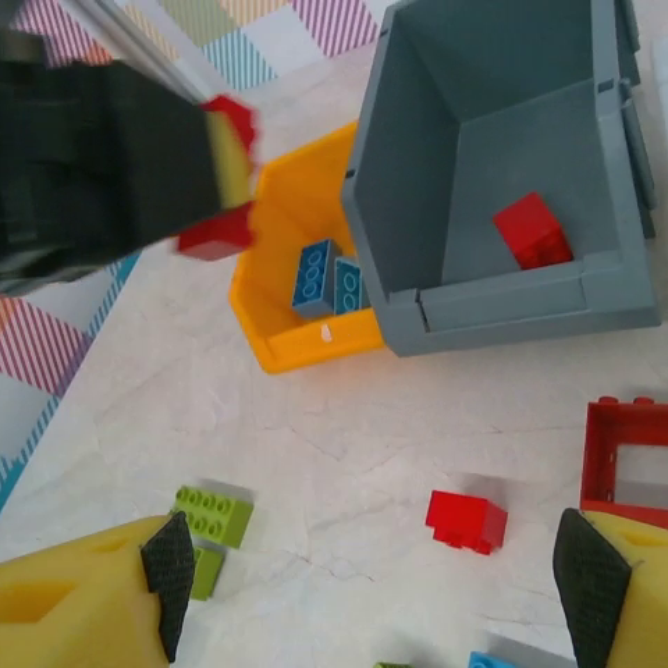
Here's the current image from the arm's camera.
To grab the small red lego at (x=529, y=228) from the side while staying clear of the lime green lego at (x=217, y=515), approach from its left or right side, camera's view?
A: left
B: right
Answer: B
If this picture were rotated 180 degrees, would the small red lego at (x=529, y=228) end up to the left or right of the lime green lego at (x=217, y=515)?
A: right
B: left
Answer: B
